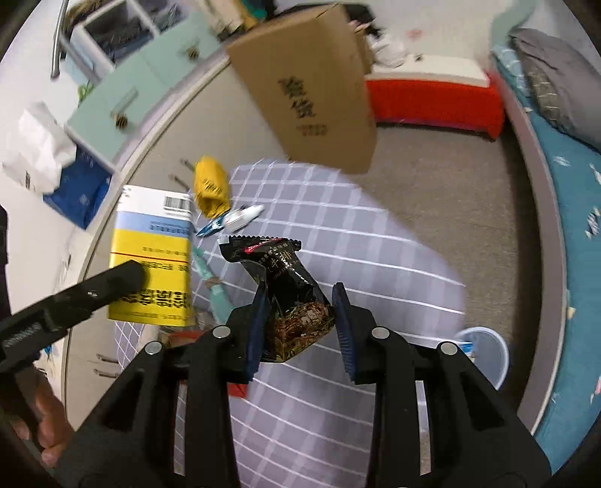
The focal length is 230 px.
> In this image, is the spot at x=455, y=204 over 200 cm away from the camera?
no
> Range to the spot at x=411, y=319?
about 20.0 cm
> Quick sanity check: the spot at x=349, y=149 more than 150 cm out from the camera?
no
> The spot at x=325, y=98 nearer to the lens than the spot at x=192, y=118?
no
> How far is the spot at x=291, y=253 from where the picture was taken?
about 12.2 cm
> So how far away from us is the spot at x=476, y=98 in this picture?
about 77.7 cm
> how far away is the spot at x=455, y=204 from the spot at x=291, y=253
about 108.2 cm
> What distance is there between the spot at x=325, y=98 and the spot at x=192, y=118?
about 52.7 cm
